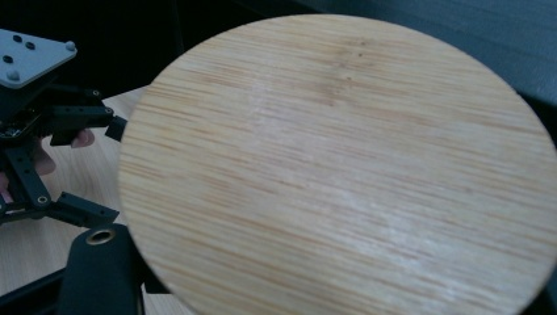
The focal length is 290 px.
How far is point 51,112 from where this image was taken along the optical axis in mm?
210

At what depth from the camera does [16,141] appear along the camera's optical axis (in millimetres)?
183

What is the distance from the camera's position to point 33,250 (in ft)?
0.817

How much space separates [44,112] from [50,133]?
0.021 metres

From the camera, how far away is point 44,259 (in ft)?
0.798

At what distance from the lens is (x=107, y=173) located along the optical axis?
1.043 feet

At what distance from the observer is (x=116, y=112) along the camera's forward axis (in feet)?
1.330

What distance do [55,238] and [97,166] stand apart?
9.4 centimetres

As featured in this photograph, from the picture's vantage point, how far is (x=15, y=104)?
6.84 inches

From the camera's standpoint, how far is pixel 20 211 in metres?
0.166

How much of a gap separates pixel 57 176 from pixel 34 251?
0.307 ft

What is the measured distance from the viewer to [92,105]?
25.0 centimetres

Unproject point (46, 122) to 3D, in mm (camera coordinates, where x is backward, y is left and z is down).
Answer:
(-210, 171, -26)

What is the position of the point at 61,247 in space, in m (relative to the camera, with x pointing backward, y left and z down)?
(-0.252, 0.193, 0.080)

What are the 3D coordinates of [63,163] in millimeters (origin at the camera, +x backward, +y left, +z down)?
(-327, 247, 6)
